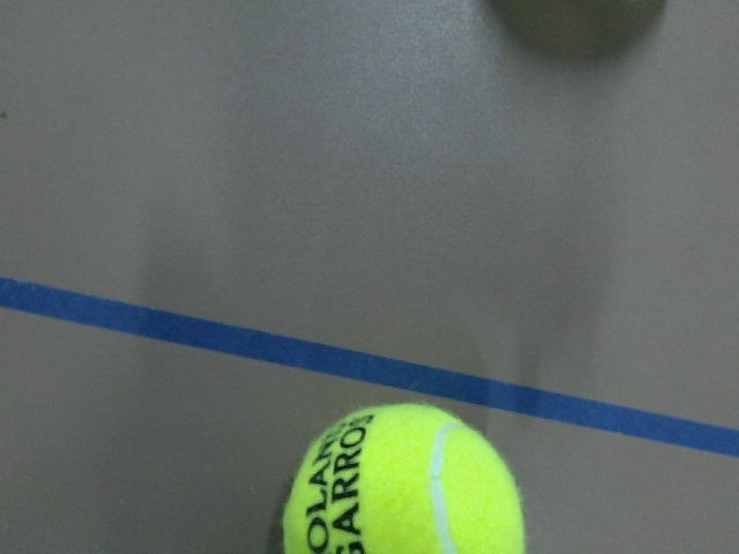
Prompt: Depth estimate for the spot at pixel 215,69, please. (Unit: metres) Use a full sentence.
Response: The depth of the spot at pixel 215,69 is 0.180 meters.

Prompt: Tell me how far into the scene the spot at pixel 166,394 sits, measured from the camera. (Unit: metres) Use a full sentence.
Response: The distance between the lens and the spot at pixel 166,394 is 0.184 meters.

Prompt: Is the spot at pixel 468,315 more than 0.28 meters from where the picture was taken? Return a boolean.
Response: false

